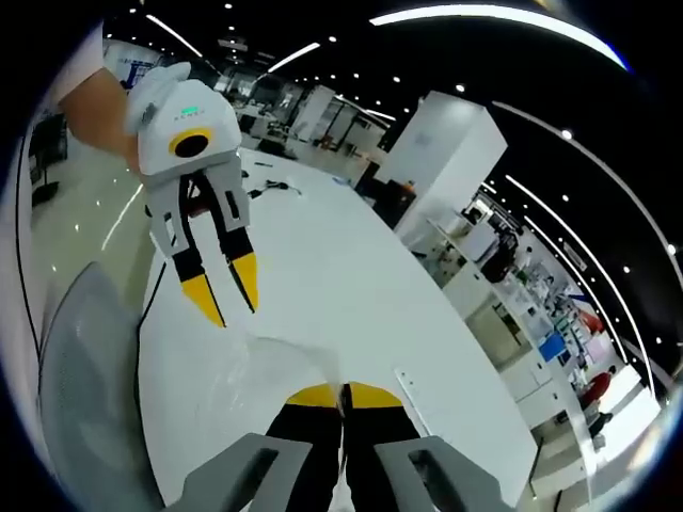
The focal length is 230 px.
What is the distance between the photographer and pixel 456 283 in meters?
2.332

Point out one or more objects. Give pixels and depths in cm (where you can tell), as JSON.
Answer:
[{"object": "chair", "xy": [85, 395]}, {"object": "thin bag", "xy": [240, 379], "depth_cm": 34.6}]

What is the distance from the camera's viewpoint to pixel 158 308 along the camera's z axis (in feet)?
1.108

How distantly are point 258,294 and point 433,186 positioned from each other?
2.664 metres

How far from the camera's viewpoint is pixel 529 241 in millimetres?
4423

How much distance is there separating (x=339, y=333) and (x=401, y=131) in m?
3.616

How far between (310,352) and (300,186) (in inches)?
39.45

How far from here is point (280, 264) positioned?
25.04 inches

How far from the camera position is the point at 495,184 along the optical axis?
4821 mm

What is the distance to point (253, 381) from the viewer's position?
1.169 ft

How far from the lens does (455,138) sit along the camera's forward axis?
7.221 ft

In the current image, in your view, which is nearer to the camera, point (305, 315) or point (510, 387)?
point (305, 315)

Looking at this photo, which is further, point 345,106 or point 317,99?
point 345,106

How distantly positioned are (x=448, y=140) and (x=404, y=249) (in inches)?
83.20

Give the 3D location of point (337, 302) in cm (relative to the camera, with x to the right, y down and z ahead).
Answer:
(-1.4, 8.1, 64.0)

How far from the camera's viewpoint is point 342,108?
502.2 cm

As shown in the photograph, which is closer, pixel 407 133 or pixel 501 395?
pixel 501 395

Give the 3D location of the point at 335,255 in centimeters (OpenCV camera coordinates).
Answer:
(-2.6, -6.7, 82.5)
